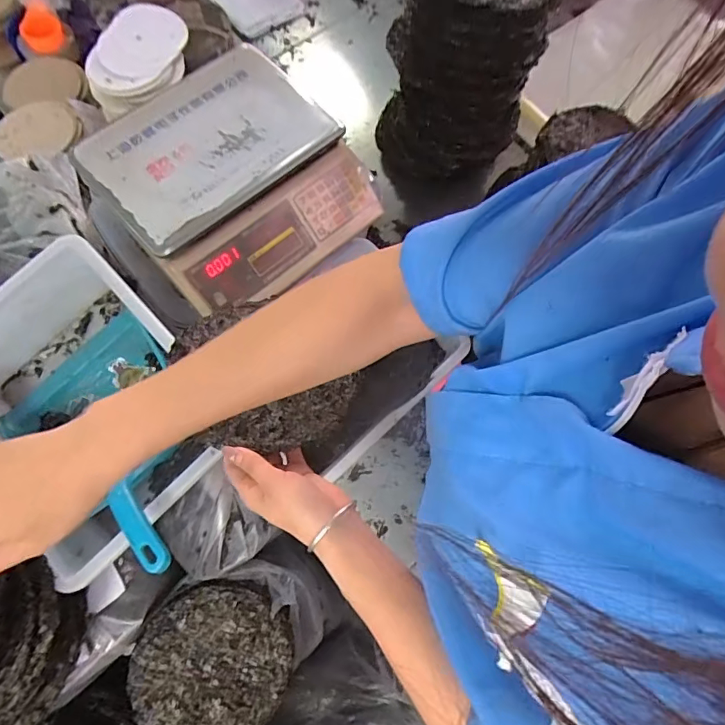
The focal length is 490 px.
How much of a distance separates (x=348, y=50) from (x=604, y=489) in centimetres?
116.8

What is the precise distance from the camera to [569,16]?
46.92 inches

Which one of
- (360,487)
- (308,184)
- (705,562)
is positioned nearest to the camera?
(705,562)

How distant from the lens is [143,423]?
31.4 cm

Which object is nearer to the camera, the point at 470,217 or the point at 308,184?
the point at 470,217

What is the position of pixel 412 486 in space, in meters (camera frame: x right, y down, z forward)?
(0.087, 0.215, 0.844)

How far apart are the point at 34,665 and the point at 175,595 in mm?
193

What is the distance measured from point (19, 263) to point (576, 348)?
83.3cm

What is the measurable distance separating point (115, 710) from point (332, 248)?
69.9cm

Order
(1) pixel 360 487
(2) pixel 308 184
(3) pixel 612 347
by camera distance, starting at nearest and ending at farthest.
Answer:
(3) pixel 612 347 < (2) pixel 308 184 < (1) pixel 360 487

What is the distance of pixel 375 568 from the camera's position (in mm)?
414

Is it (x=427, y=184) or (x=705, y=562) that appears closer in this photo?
(x=705, y=562)

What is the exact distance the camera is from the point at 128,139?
0.674 metres

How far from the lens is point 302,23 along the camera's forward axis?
110.5cm

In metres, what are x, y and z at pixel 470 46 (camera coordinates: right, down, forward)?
(0.164, -0.481, 0.743)

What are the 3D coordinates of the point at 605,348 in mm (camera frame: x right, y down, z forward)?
(120, -7, 242)

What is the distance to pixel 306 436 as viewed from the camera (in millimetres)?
487

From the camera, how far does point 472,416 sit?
1.005 feet

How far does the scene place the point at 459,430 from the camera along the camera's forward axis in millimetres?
309

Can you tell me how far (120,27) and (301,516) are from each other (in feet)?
3.120

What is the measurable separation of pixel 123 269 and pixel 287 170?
30.7 centimetres

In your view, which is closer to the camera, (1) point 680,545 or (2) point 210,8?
(1) point 680,545

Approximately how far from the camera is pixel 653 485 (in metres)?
0.194
